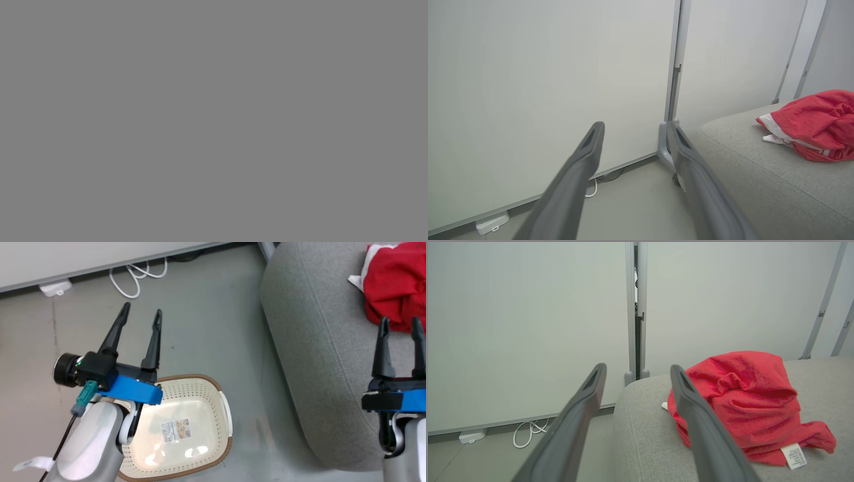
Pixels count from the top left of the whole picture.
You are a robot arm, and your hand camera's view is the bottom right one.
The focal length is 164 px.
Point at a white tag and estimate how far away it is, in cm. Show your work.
Position in the image: (793, 455)
Opposite edges: (789, 445), (799, 467)
Span in the image = √((799 − 789)² + (467 − 445)²) = 24 px
True span ≈ 3.1 cm
Distance = focal length × true span ÷ span in the image = 164 × 3.1 ÷ 24 = 21.2 cm
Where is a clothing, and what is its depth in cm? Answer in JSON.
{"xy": [744, 399], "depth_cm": 19.4}
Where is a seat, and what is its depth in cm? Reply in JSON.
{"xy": [647, 442], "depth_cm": 28.1}
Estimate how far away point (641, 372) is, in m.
0.767
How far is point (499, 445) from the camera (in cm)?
66.7
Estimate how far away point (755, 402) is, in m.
0.189
